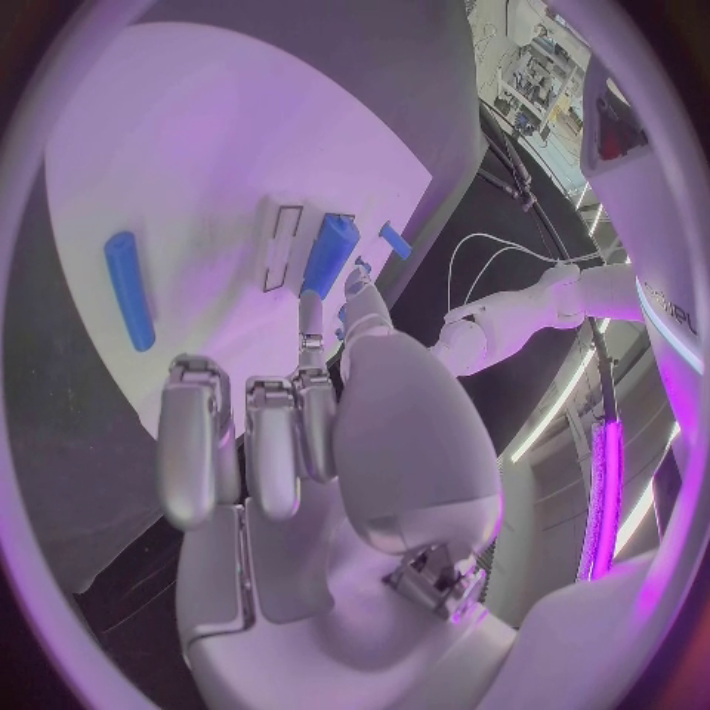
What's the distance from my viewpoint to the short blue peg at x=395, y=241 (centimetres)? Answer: 22.7 centimetres
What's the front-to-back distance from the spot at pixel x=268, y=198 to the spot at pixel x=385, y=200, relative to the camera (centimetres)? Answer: 10.1 centimetres
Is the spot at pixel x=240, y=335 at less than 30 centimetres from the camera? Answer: Yep
